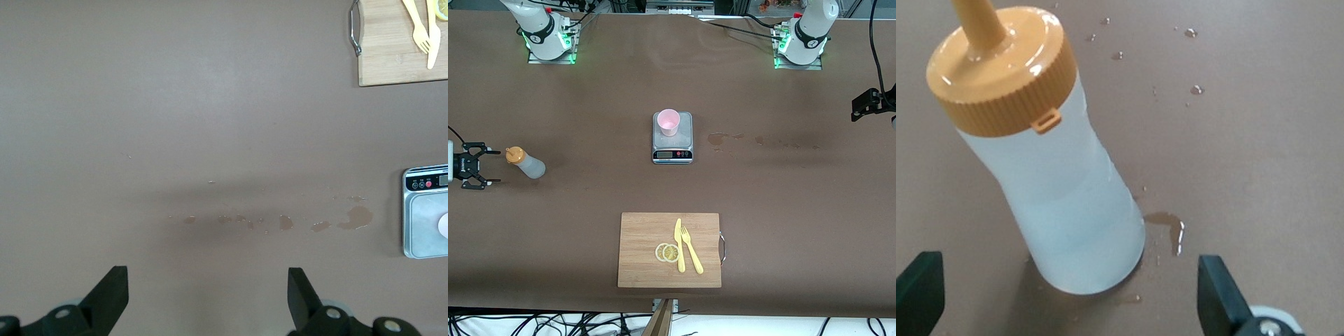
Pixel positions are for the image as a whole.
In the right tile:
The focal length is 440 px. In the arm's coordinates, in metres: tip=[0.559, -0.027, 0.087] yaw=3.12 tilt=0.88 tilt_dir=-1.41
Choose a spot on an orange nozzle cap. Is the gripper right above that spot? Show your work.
Orange nozzle cap: at (1002, 70)
Going straight down, the gripper lands at: (1119, 332)
Gap right in the picture ≈ -0.009 m
Gap up in the picture ≈ 0.039 m
Picture right, in the arm's axes = (cos(yaw), sin(yaw)) = (cos(3.12), sin(3.12)) = (-1.000, 0.022)
Picture up, in the arm's axes = (-sin(yaw), cos(yaw)) = (-0.022, -1.000)
Move = gap right × picture right + gap up × picture up = -0.009 × (-1.000, 0.022) + 0.039 × (-0.022, -1.000) = (0.008, -0.039) m
Target = tip + move = (0.559, -0.027) + (0.008, -0.039) = (0.567, -0.066) m
Length of the move = √(0.008² + (-0.039)²) = 0.040 m
Lined up (within 0.02 m)? 0.040 ≥ 0.02, so no
